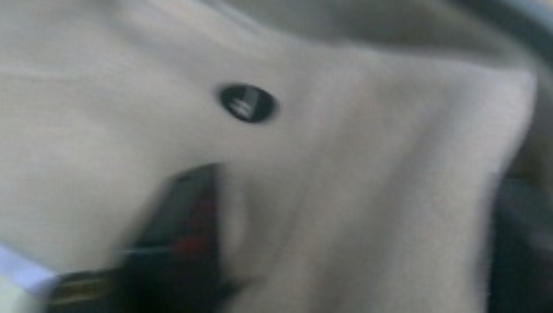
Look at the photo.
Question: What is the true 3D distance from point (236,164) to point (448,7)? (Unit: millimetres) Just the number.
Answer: 65

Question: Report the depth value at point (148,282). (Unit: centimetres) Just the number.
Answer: 6.8

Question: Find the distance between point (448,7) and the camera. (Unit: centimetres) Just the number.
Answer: 11.9

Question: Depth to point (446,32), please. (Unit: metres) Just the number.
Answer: 0.123

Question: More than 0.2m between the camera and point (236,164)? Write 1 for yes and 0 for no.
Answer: 0

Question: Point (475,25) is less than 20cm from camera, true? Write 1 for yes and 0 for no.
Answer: 1

